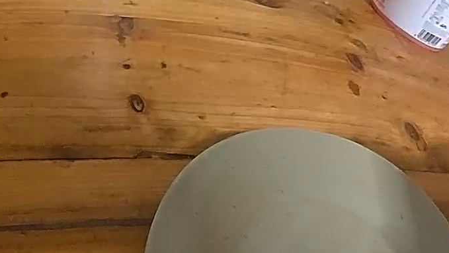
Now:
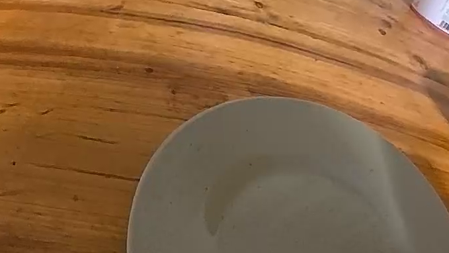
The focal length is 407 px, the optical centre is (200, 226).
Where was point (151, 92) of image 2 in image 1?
out of view
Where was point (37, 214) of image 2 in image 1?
out of view
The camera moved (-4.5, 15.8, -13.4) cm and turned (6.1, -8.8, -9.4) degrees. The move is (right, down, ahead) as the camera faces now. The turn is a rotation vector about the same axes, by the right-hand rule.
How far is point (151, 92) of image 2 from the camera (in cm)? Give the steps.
In image 1: out of view, so can't triangulate
Estimated depth ≈ 22.9 cm
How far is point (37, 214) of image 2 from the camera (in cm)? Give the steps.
In image 1: out of view, so can't triangulate
Estimated depth ≈ 17.4 cm
